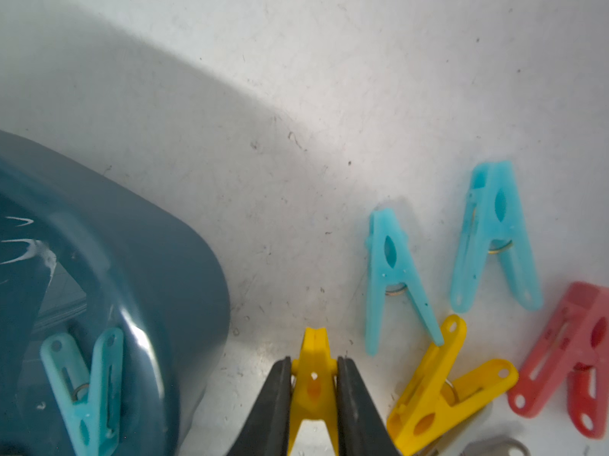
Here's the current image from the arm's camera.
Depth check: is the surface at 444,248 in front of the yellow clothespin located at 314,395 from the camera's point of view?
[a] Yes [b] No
b
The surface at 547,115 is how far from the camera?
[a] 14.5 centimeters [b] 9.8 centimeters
b
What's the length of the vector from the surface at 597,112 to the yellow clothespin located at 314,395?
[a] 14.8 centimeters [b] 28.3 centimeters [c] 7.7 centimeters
a
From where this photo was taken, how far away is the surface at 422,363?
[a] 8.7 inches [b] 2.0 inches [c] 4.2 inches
c
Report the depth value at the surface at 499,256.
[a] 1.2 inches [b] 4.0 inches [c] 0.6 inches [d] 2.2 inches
b
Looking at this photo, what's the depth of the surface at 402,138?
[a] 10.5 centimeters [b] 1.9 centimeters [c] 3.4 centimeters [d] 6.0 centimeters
a
